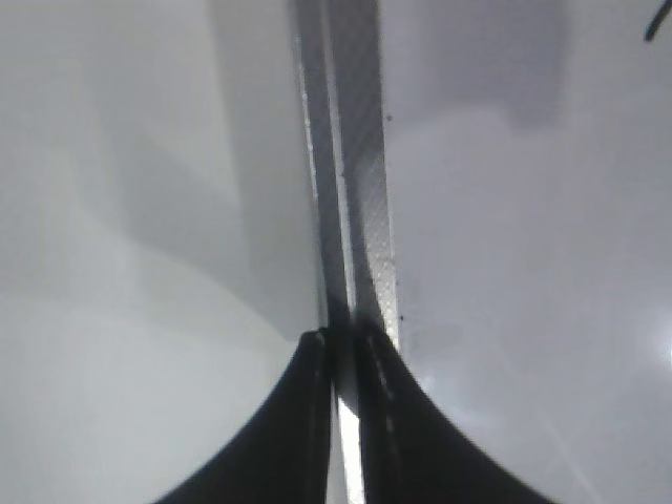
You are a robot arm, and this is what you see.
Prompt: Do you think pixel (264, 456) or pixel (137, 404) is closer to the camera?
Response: Pixel (264, 456)

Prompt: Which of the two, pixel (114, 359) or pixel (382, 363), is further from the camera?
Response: Pixel (114, 359)

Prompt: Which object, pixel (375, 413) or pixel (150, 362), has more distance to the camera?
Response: Pixel (150, 362)

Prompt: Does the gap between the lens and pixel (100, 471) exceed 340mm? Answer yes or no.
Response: No

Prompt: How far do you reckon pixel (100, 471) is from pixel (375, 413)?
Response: 105mm

